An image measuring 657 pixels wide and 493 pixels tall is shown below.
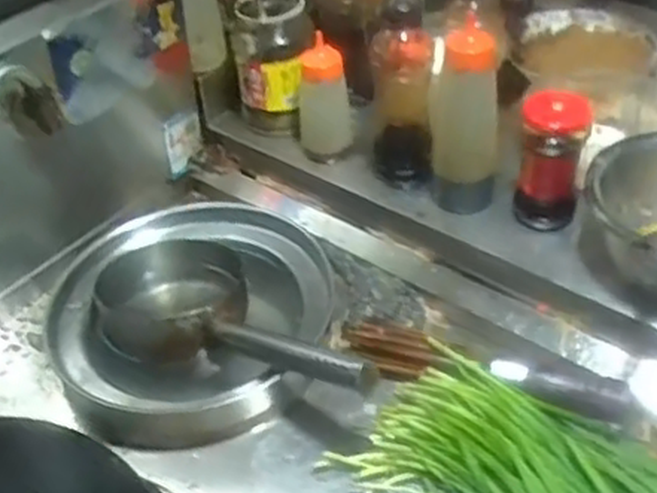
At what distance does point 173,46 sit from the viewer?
0.987 metres

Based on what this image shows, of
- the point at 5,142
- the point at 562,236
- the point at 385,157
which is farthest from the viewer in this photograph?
the point at 5,142

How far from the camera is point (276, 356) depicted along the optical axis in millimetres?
811

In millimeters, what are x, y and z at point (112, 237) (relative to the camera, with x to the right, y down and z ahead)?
(-257, -11, 979)

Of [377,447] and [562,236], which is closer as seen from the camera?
[377,447]

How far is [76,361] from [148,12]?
39.9 centimetres

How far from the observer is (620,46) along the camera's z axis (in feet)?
3.628

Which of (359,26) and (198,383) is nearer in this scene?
(198,383)

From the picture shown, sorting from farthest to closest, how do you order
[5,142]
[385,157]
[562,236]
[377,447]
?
[5,142]
[385,157]
[562,236]
[377,447]

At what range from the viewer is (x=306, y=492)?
0.779 metres

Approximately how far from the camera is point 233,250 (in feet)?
3.235

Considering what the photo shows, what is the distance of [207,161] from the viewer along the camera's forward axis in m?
1.118

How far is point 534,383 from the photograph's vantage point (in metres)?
0.814

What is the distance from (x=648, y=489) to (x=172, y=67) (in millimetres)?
692

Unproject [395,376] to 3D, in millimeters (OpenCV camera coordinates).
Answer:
(68, 133, 859)

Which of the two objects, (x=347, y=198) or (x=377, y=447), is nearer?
(x=377, y=447)

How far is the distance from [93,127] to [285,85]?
269 mm

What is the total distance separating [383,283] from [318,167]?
190 millimetres

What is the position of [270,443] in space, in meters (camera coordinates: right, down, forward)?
(-0.057, 0.192, 0.815)

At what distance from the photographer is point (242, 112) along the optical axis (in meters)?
1.129

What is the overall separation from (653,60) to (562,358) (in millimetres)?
453

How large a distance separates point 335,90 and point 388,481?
0.458 meters

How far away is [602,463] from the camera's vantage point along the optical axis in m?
0.738
